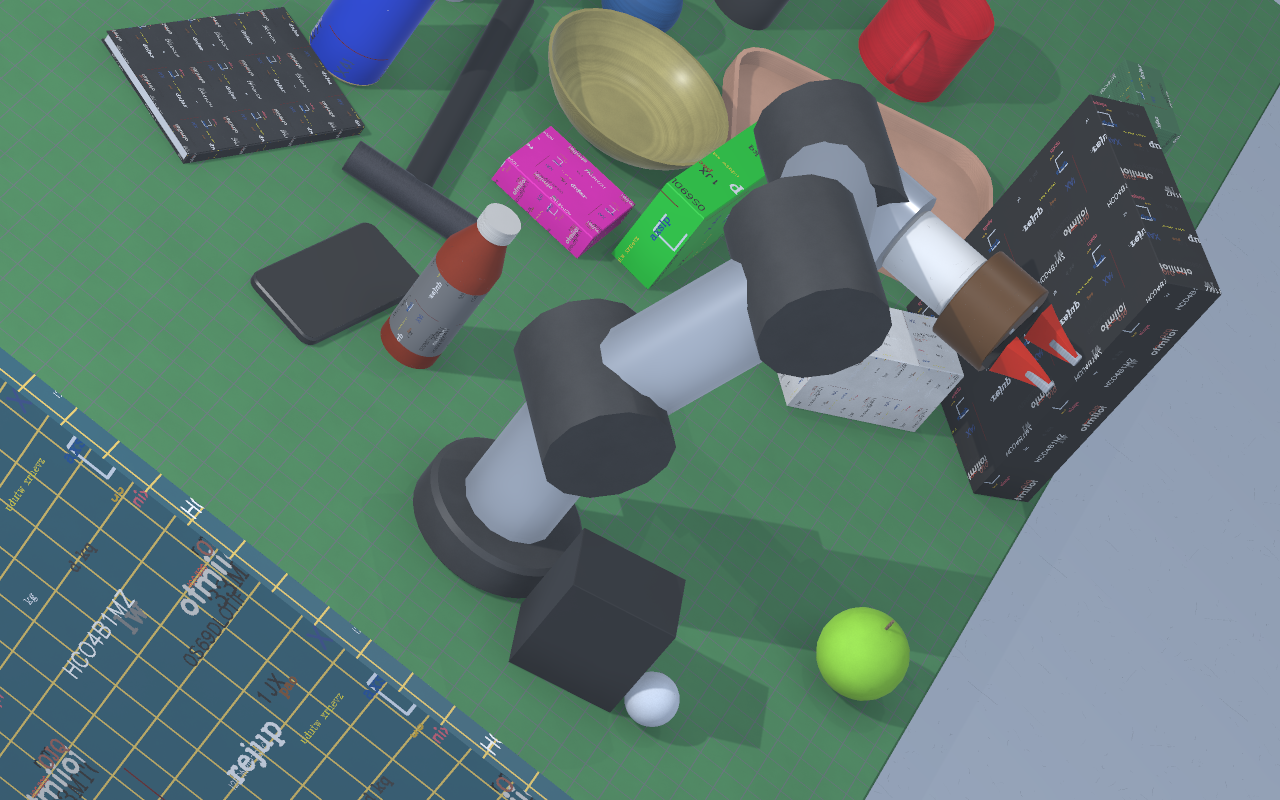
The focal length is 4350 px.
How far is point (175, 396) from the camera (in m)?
3.107
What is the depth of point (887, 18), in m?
3.806
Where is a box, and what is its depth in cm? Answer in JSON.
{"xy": [563, 191], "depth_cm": 344.6}
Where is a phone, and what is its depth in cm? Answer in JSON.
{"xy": [335, 283], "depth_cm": 326.2}
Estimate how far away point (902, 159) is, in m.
3.759
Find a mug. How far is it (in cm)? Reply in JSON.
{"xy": [924, 44], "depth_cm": 376.4}
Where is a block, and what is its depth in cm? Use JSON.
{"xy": [597, 620], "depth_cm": 307.3}
